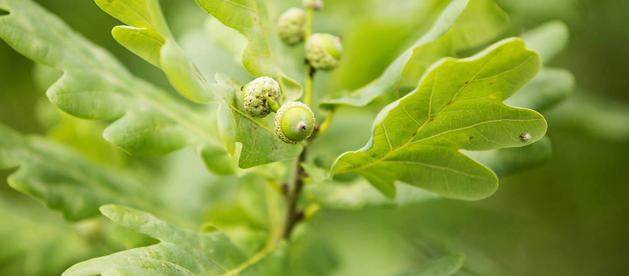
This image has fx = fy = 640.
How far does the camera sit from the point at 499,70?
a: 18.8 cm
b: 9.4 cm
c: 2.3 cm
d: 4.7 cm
a: 18.8 cm
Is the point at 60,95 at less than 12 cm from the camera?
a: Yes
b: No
b: No
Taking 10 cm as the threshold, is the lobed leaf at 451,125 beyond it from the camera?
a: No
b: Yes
b: Yes
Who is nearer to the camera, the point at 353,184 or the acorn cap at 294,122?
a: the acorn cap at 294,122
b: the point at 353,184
a: the acorn cap at 294,122
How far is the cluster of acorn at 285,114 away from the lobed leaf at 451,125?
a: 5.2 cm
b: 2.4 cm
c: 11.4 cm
a: 5.2 cm
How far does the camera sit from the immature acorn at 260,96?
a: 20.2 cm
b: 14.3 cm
a: 20.2 cm
